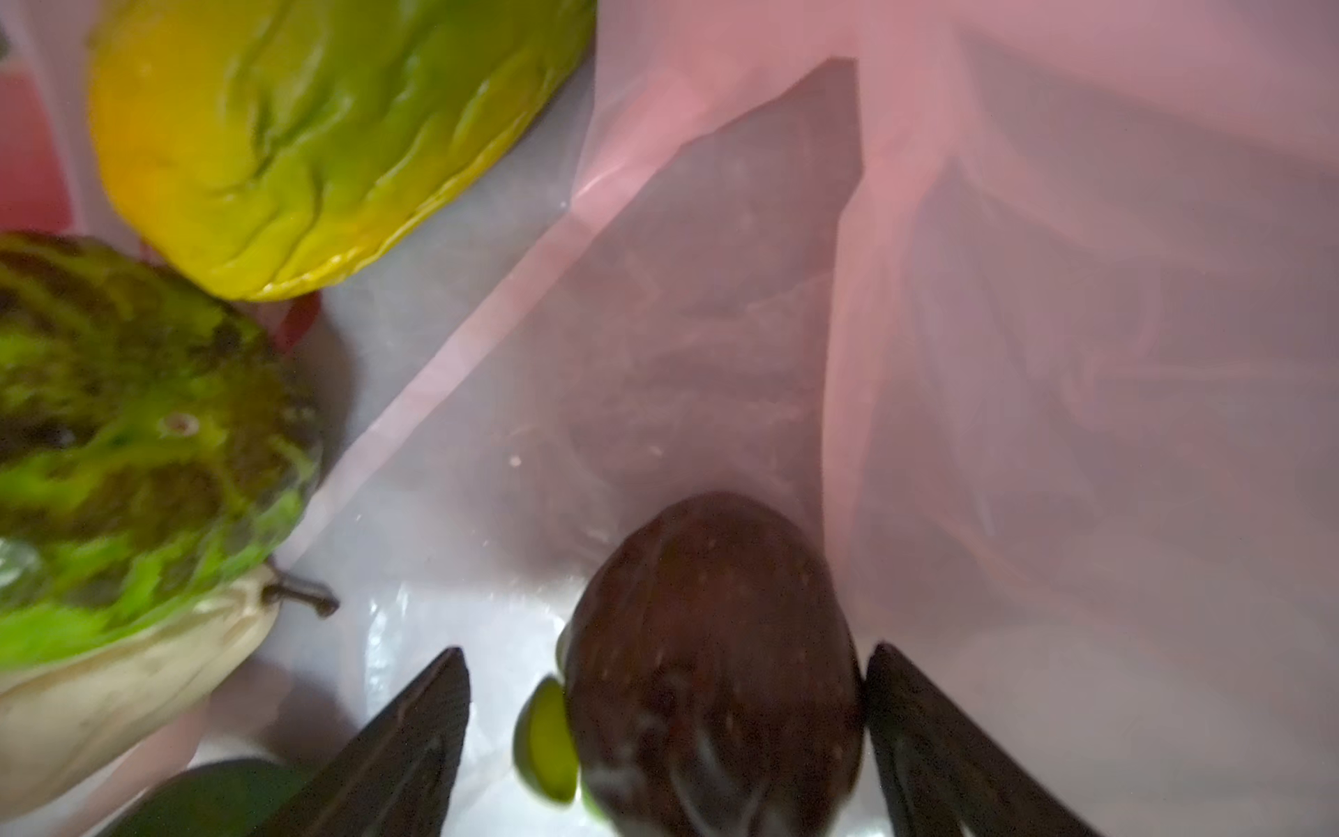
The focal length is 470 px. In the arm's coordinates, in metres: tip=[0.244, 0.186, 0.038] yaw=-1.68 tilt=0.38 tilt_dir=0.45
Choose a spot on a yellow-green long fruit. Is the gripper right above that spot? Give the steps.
Yellow-green long fruit: pixel (311, 138)
Spot straight below the gripper: (656, 675)
Gap right in the image ≈ -0.057 m
Gap up in the image ≈ 0.094 m
Image right, in the arm's axes = (cos(yaw), sin(yaw)) = (cos(-1.68), sin(-1.68)) = (-0.109, -0.994)
Image up, in the arm's axes = (-sin(yaw), cos(yaw)) = (0.994, -0.109)
Move = gap right · image right + gap up · image up = -0.057 · (-0.109, -0.994) + 0.094 · (0.994, -0.109) = (0.100, 0.046) m
Target = tip + move = (0.244, 0.186) + (0.100, 0.046) = (0.344, 0.232) m
Length of the move = √(0.100² + 0.046²) = 0.110 m
Lined up (within 0.02 m)? 0.110 ≥ 0.02, so no
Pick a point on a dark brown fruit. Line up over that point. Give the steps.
Dark brown fruit: pixel (713, 653)
Spot straight below the gripper: (656, 675)
Gap right in the image ≈ 0.012 m
Gap up in the image ≈ 0.016 m
Image right, in the arm's axes = (cos(yaw), sin(yaw)) = (cos(-1.68), sin(-1.68)) = (-0.109, -0.994)
Image up, in the arm's axes = (-sin(yaw), cos(yaw)) = (0.994, -0.109)
Move = gap right · image right + gap up · image up = 0.012 · (-0.109, -0.994) + 0.016 · (0.994, -0.109) = (0.015, -0.014) m
Target = tip + move = (0.244, 0.186) + (0.015, -0.014) = (0.259, 0.172) m
Length of the move = √(0.015² + (-0.014)²) = 0.021 m
Already lined up (within 0.02 m)? 0.021 ≥ 0.02, so no
